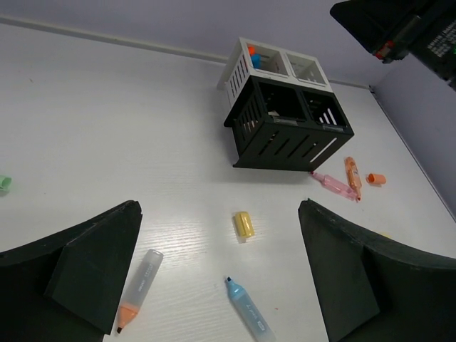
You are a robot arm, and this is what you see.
The TCP must translate sideways to align with the light blue highlighter seen at (x=238, y=295), by 1.8 cm right.
Depth-wise, along the approach, the light blue highlighter seen at (x=238, y=295) lies in front of the fingers by 3.2 cm.
